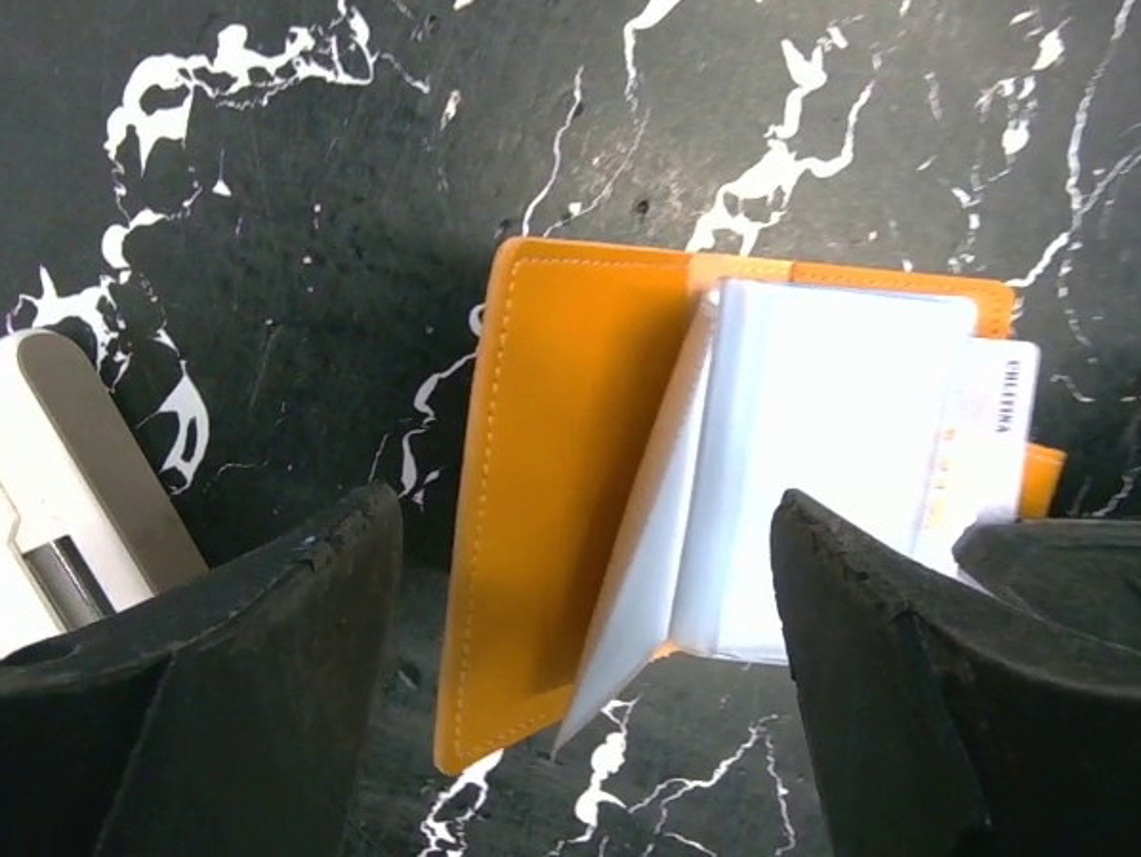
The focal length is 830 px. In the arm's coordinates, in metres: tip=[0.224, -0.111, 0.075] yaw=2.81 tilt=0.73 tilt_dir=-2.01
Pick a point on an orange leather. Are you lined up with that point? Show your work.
Orange leather: at (590, 304)
Where the gripper would land, going straight down: (578, 493)
Offset right in the picture: about 0.002 m
Offset up in the picture: about 0.036 m
Picture right, in the arm's axes = (cos(yaw), sin(yaw)) = (cos(2.81), sin(2.81)) = (-0.946, 0.326)
Picture up, in the arm's axes = (-sin(yaw), cos(yaw)) = (-0.326, -0.946)
Move = offset right * picture right + offset up * picture up = 0.002 * (-0.946, 0.326) + 0.036 * (-0.326, -0.946) = (-0.014, -0.033) m
Goal = tip + move = (0.224, -0.111) + (-0.014, -0.033) = (0.210, -0.144) m
Distance to move = sqrt((-0.014)^2 + (-0.033)^2) = 0.036 m
Lined up (within 0.02 m)? 0.036 >= 0.02, so no
